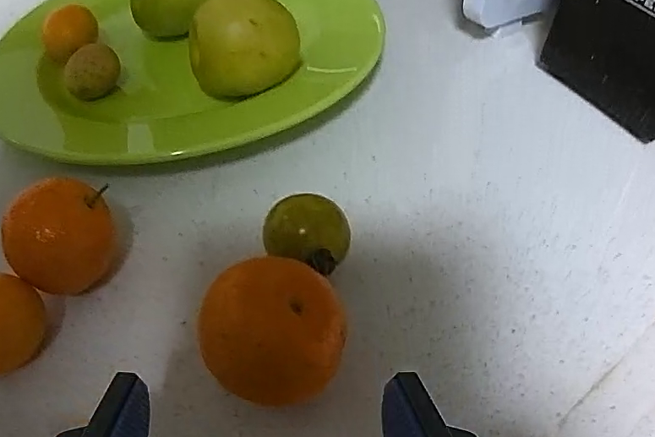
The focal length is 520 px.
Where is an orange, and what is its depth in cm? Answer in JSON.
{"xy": [269, 323], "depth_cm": 13.2}
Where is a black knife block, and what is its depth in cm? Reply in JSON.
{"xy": [645, 33], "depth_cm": 18.8}
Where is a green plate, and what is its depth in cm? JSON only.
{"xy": [156, 117], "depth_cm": 23.1}
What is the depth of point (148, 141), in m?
0.20
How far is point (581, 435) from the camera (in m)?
0.14
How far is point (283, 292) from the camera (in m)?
0.14
